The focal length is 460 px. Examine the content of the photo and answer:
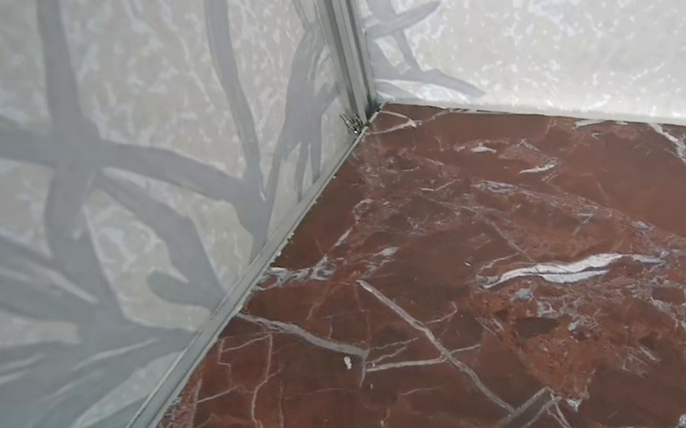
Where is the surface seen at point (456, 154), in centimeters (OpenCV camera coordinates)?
(11.0, -5.2, 42.1)

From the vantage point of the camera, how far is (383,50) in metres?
0.524

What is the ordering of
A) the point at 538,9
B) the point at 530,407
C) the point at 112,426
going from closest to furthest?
the point at 530,407 → the point at 112,426 → the point at 538,9

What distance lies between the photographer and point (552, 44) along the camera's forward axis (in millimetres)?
427

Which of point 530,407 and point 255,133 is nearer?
point 530,407

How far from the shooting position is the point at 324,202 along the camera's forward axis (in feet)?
1.377

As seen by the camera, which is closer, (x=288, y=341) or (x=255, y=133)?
(x=288, y=341)

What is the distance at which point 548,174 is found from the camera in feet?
1.216

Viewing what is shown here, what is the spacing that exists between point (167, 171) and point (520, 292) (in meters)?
0.271

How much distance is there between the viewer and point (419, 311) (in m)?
0.310

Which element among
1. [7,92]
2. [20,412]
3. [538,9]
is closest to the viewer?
[7,92]

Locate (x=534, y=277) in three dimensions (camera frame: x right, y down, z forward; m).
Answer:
(0.135, 0.042, 0.302)

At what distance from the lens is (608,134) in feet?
1.267

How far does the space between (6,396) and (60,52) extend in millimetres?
186

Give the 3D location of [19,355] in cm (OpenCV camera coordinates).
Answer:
(-17.9, 7.6, 31.1)

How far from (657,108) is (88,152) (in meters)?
0.479

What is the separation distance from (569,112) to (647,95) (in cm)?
7.7

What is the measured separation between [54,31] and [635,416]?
38.3 centimetres

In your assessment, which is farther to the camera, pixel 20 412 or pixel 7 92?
pixel 20 412

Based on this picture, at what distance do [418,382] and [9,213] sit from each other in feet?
0.804

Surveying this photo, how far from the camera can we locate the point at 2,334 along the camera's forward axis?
302mm

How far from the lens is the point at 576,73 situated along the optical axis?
0.432 metres

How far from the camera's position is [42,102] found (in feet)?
0.998
